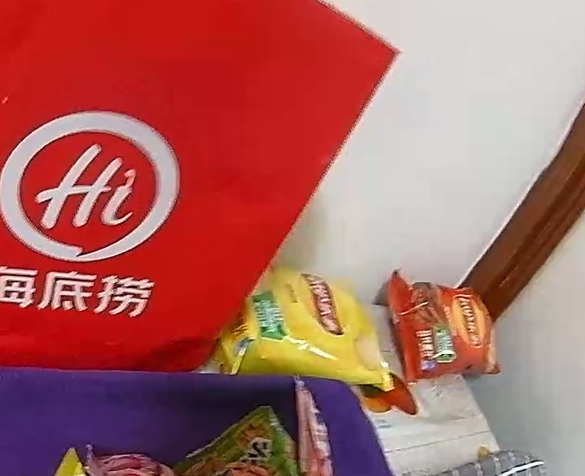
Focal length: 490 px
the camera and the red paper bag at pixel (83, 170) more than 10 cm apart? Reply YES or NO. YES
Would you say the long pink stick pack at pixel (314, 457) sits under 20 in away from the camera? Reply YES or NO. YES
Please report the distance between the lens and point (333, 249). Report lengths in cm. That's 52.4 cm.
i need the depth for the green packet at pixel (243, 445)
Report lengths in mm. 274 mm from the camera.
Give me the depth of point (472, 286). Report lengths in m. It's roughly 0.685 m from the lens.
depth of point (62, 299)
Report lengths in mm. 242 mm from the camera.
